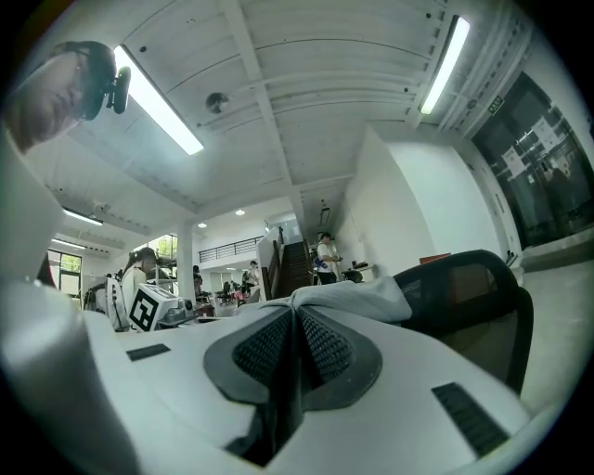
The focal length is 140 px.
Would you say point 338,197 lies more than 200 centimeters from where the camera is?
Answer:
Yes
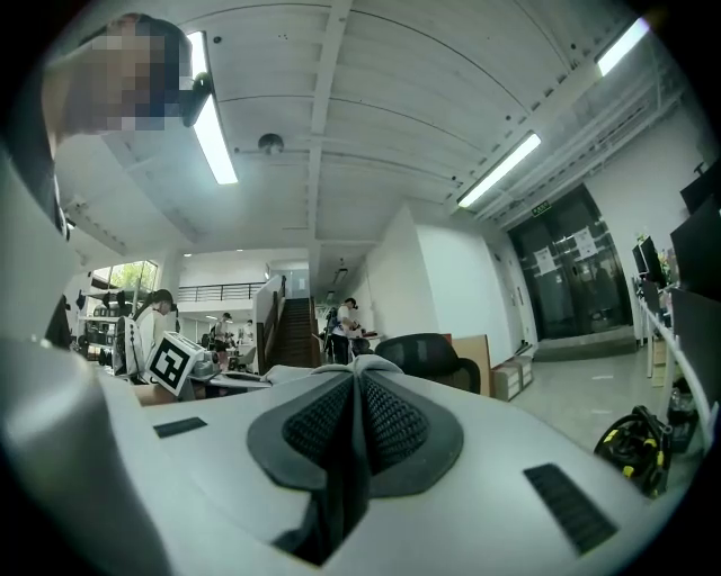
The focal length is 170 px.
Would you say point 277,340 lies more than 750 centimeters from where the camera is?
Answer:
No
